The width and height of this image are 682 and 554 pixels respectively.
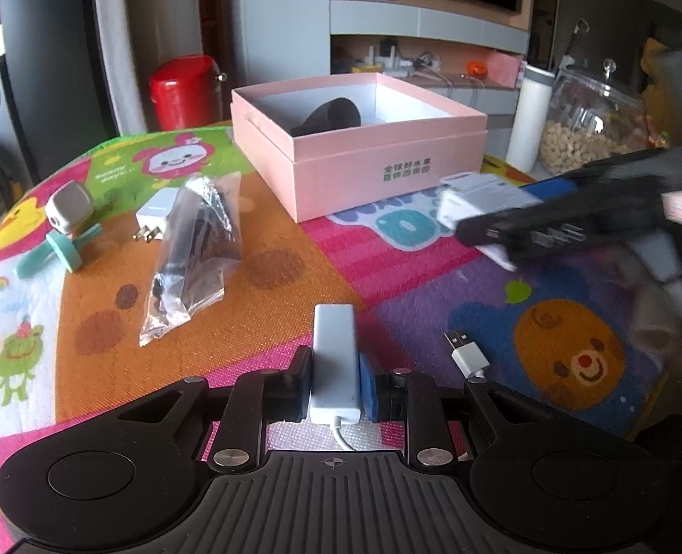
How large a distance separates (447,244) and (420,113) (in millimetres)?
202

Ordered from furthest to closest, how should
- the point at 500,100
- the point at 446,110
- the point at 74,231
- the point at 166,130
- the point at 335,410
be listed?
the point at 500,100 → the point at 166,130 → the point at 446,110 → the point at 74,231 → the point at 335,410

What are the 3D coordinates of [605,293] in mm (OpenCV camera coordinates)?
(200, 13, 205)

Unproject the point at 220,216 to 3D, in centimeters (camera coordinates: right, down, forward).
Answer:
(-8.2, -4.1, 22.3)

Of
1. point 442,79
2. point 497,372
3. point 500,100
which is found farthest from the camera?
point 500,100

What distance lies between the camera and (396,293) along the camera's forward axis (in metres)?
0.209

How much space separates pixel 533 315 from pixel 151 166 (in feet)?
1.316

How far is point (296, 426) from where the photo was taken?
14.5cm

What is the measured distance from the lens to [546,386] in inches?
6.14

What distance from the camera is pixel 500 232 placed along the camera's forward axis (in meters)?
0.160

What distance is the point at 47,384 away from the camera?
14.3 centimetres

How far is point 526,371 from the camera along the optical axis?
16.4cm

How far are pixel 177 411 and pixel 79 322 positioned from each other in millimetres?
172

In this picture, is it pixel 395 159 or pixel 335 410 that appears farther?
pixel 395 159

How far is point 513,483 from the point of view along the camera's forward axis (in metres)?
0.049

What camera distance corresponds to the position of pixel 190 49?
1.119 metres

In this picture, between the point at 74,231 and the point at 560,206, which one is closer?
the point at 560,206

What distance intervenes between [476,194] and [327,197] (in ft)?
0.359

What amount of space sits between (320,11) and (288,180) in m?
1.664

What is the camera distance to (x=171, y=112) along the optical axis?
3.229ft

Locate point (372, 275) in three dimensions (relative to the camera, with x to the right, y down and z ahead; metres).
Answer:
(0.020, -0.001, 0.220)

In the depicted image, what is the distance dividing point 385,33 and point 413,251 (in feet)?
6.212

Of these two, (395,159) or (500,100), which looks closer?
(395,159)
